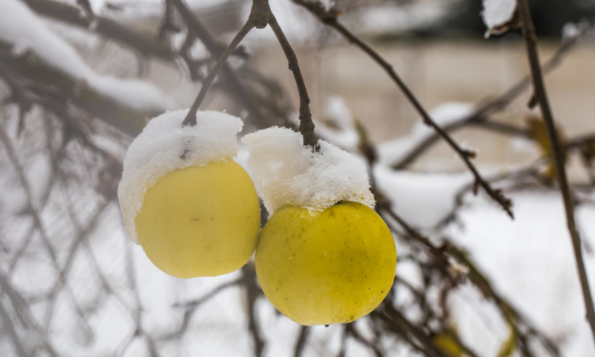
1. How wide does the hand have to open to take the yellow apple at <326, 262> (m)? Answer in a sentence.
A gripper closing on the yellow apple at <326, 262> needs an opening of about 0.066 metres.
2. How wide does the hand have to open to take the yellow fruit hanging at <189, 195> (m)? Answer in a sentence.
A gripper closing on the yellow fruit hanging at <189, 195> needs an opening of about 0.066 metres.
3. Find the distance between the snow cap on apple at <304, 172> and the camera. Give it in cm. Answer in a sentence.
The range from the camera to the snow cap on apple at <304, 172> is 23.8 centimetres.
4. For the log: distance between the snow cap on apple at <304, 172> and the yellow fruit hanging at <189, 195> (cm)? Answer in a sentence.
Between the snow cap on apple at <304, 172> and the yellow fruit hanging at <189, 195>, the distance is 6.1 centimetres.
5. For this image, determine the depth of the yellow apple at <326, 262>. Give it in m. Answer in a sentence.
The z-distance from the camera to the yellow apple at <326, 262> is 0.209 metres.
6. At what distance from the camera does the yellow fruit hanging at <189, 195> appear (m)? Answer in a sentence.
The yellow fruit hanging at <189, 195> appears at a camera distance of 0.215 metres.
